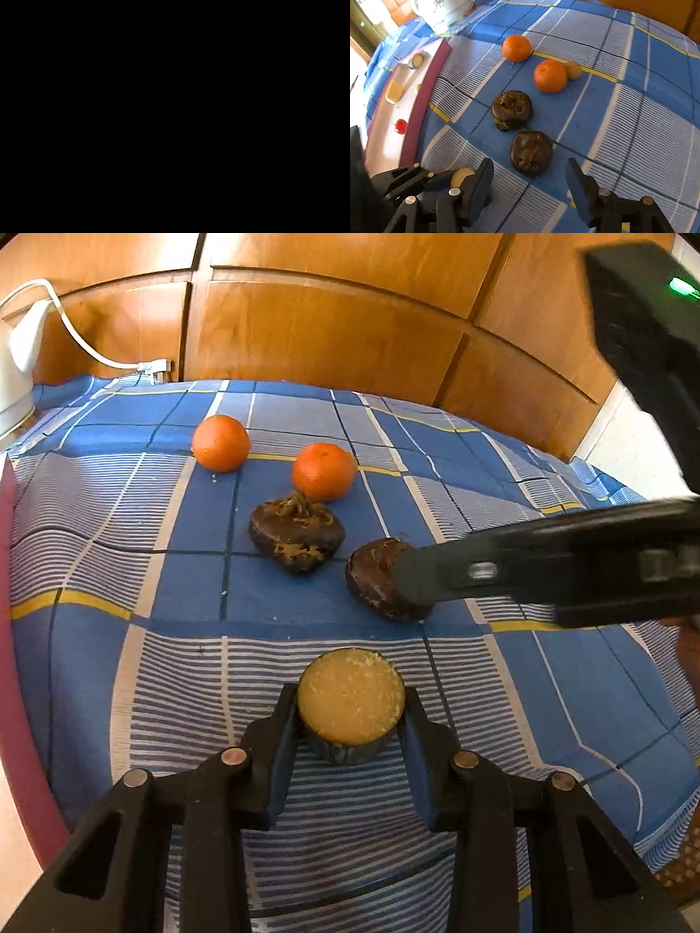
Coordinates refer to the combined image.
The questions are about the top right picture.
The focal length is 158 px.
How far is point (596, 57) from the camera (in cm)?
19.8
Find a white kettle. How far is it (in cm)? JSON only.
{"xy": [442, 1], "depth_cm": 27.1}
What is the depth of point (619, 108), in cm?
16.3
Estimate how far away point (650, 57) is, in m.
0.179
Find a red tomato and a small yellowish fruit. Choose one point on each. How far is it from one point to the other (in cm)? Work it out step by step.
Red tomato: at (401, 126), depth: about 19.5 cm
Small yellowish fruit: at (573, 70), depth: about 17.9 cm
Difference in the image plane: about 27.2 cm
Depth difference = 19.5 - 17.9 = 1.6 cm
Straight-line distance = sqrt(difference in the image plane^2 + depth difference^2) = sqrt(27.2^2 + 1.6^2) = 27.2 cm
